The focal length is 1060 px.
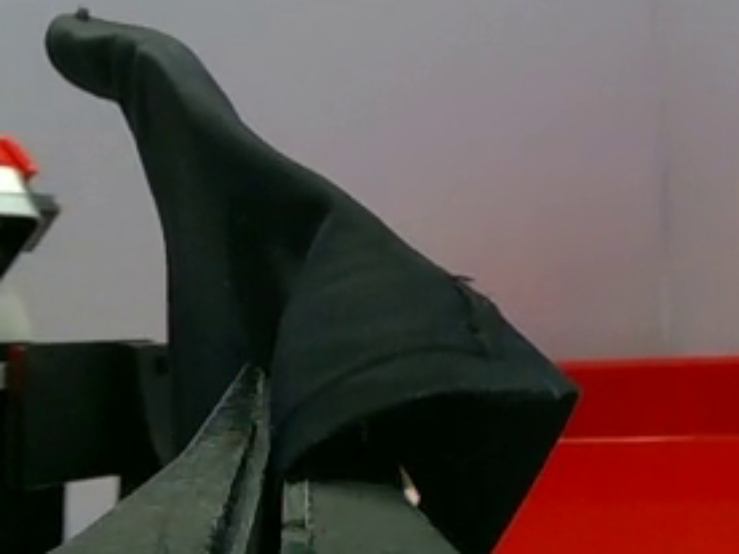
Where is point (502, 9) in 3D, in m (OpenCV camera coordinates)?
(0.115, -0.233, 0.918)

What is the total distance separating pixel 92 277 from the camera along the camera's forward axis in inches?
33.28

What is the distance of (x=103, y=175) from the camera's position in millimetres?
824

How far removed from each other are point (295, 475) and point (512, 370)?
3.4cm

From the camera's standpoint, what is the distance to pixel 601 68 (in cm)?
97.4

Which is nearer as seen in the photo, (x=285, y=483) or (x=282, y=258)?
(x=285, y=483)

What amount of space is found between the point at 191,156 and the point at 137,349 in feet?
0.726

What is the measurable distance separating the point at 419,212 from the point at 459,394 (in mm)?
832

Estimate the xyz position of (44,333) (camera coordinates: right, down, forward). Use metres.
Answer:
(-0.264, 0.046, 0.846)

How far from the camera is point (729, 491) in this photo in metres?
0.897

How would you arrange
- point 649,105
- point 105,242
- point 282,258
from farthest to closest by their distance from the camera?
point 649,105
point 105,242
point 282,258

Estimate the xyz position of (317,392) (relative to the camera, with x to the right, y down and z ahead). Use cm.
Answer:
(-0.6, 1.3, 11.6)

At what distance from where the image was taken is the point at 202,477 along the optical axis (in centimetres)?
9.9

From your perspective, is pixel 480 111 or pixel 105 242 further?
pixel 480 111

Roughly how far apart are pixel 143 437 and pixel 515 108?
2.134 ft

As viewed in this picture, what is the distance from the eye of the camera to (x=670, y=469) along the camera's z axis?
93.6 cm

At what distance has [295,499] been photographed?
94 mm

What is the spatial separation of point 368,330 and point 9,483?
10.81 inches

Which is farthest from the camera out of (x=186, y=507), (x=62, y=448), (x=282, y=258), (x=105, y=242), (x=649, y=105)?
(x=649, y=105)

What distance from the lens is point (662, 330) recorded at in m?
1.099

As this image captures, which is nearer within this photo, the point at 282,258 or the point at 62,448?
the point at 282,258

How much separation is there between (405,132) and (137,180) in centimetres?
23.7

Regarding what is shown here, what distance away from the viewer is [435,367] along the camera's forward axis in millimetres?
119
